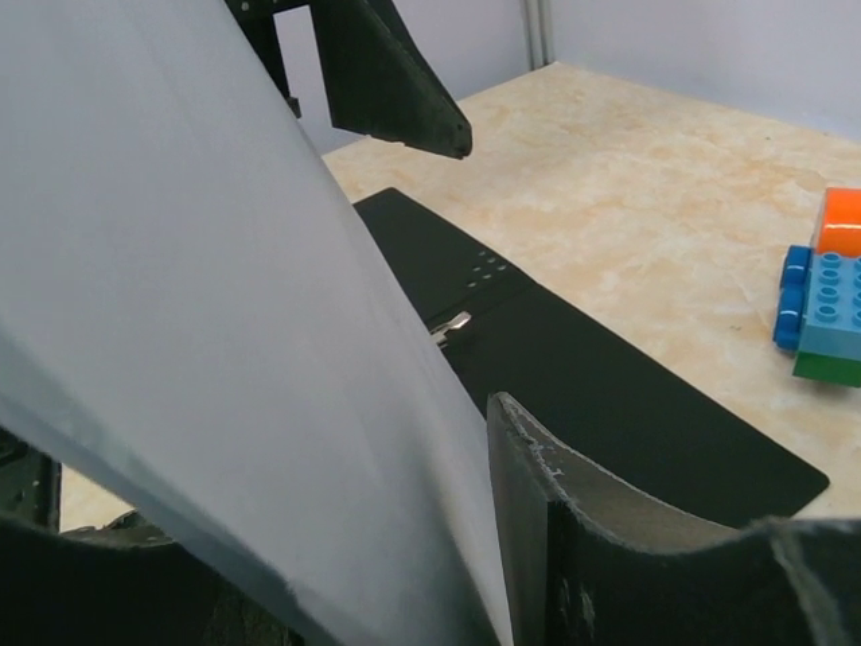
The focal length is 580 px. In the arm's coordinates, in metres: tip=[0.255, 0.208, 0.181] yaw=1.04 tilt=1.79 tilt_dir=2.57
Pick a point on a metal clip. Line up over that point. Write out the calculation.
Metal clip: at (459, 322)
Spot straight below the gripper: below the picture
Offset right in the picture ~ -0.002 m
Offset up in the picture ~ 0.244 m
Picture right, in the arm's axes = (cos(yaw), sin(yaw)) = (cos(1.04), sin(1.04)) = (0.506, 0.862)
Picture up, in the arm's axes = (-sin(yaw), cos(yaw)) = (-0.862, 0.506)
Move = offset right * picture right + offset up * picture up = -0.002 * (0.506, 0.862) + 0.244 * (-0.862, 0.506) = (-0.211, 0.122) m
New position = tip + move = (0.255, 0.208) + (-0.211, 0.122) = (0.044, 0.330) m
Distance to move = sqrt((-0.211)**2 + 0.122**2) = 0.244 m
Lined up already (within 0.02 m)? 0.244 >= 0.02, so no
